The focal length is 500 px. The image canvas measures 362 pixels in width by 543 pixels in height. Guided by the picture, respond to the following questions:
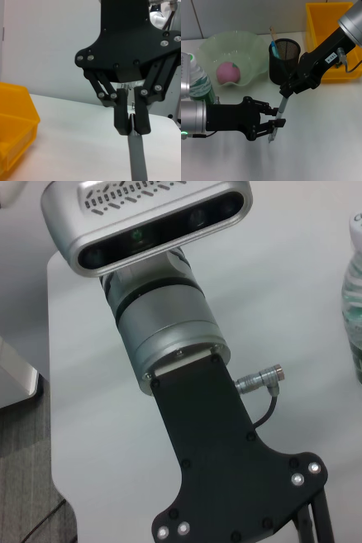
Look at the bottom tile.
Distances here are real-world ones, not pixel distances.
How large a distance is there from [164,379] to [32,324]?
2.089 ft

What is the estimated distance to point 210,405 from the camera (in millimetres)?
276

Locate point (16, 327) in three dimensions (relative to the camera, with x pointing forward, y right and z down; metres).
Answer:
(0.875, -0.284, -0.061)

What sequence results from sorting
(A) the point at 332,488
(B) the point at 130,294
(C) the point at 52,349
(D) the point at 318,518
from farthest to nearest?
1. (C) the point at 52,349
2. (A) the point at 332,488
3. (B) the point at 130,294
4. (D) the point at 318,518

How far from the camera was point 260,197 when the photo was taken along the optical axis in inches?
25.17

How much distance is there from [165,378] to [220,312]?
0.262m

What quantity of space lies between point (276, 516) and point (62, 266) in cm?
56.6

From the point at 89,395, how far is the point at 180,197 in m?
0.331

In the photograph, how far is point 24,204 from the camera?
0.713 metres

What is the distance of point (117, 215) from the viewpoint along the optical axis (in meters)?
0.250

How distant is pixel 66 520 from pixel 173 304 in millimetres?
1138

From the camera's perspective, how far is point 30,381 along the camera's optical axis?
1580 mm

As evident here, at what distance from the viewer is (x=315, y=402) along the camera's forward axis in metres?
0.432

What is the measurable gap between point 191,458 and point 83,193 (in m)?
0.146

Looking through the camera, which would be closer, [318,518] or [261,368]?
[318,518]

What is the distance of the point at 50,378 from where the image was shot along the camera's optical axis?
0.581 meters

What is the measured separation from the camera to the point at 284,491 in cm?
24.2

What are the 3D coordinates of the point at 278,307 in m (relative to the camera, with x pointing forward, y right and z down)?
(0.514, 0.100, -0.056)

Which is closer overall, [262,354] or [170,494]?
[170,494]

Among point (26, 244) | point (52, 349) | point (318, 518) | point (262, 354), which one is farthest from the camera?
point (26, 244)

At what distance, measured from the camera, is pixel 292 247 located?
0.561 metres

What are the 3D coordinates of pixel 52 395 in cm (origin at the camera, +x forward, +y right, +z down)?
(56.4, -14.3, 3.7)
